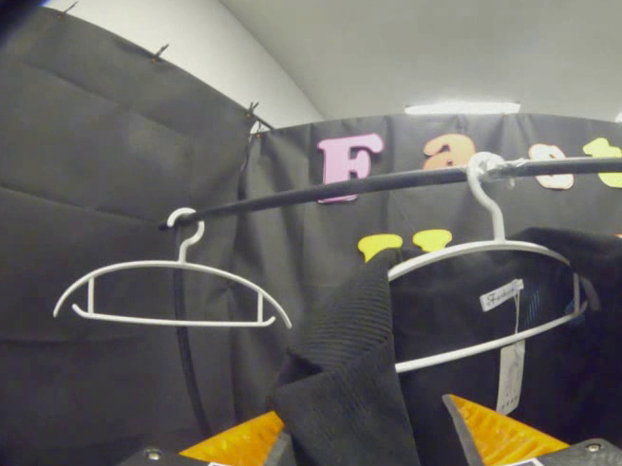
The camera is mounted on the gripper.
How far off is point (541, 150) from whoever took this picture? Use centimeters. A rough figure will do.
88 cm.
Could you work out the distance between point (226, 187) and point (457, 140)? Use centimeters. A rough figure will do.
99 cm.
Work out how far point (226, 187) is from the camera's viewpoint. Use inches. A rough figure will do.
51 in.
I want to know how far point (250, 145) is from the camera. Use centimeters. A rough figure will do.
145 cm.
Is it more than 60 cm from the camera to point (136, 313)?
Yes.
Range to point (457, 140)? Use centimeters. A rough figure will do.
107 cm.
